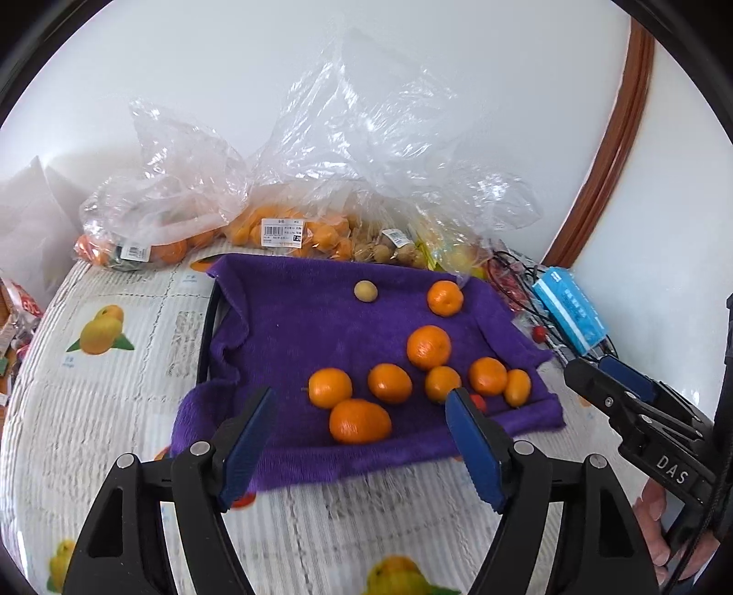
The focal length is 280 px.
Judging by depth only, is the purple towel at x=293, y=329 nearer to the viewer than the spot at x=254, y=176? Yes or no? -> no
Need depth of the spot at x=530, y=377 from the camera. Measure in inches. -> Depth: 10.6in.
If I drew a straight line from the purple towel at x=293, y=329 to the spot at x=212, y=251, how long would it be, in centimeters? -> ~17.0cm
